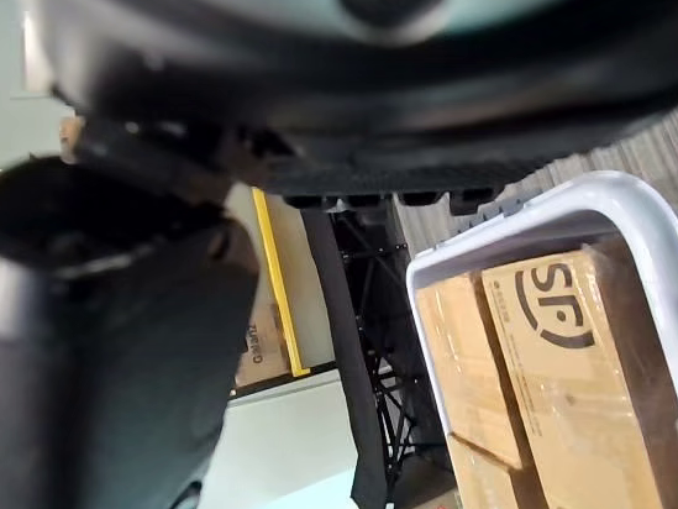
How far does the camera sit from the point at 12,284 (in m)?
0.042

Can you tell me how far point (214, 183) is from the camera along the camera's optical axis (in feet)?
0.202

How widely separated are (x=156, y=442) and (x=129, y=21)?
0.199ft

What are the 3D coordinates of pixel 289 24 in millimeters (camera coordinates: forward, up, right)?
(45, 26, -6)

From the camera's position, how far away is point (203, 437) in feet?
0.246

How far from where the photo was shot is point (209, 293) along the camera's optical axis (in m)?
0.062

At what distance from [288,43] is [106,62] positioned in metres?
0.022

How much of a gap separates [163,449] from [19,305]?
0.119ft

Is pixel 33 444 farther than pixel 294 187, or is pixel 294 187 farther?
pixel 294 187

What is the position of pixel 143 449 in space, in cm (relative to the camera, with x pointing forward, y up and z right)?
(6.0, -3.2, -3.1)

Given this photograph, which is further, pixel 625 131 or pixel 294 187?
pixel 294 187

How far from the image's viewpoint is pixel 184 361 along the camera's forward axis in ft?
0.203

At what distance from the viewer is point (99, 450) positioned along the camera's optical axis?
5.2cm

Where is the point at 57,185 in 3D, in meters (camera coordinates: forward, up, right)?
(0.054, 0.009, -0.039)

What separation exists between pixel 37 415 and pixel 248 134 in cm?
4.5

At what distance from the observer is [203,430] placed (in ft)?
0.243

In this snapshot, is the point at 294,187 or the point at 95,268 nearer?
the point at 95,268

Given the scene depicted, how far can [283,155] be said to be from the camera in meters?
0.063

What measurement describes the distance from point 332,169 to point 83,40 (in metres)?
0.039

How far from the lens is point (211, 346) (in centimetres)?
6.7

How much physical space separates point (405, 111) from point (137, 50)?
0.033 metres
